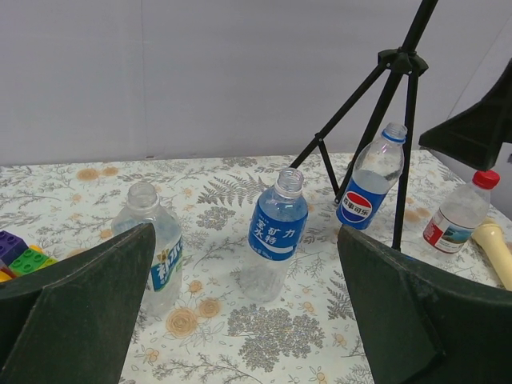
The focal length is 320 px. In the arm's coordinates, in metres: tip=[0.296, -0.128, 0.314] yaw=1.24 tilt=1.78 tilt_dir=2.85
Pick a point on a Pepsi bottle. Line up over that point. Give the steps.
Pepsi bottle: at (379, 163)
Where the gripper would land: below the image
Offset right in the image ≈ 0.192 m
Offset up in the image ≈ 0.255 m
Image right, in the arm's axes = (cos(yaw), sin(yaw)) = (cos(1.24), sin(1.24)) = (0.325, 0.946)
Image up, in the arm's axes = (-sin(yaw), cos(yaw)) = (-0.946, 0.325)
Move = offset right * image right + offset up * image up = 0.192 * (0.325, 0.946) + 0.255 * (-0.946, 0.325) = (-0.179, 0.265) m
New position = tip + move = (0.296, -0.128) + (-0.179, 0.265) = (0.117, 0.137) m
Distance to move = sqrt((-0.179)^2 + 0.265^2) = 0.320 m
Lined up to begin with (within 0.02 m)? 0.320 >= 0.02, so no
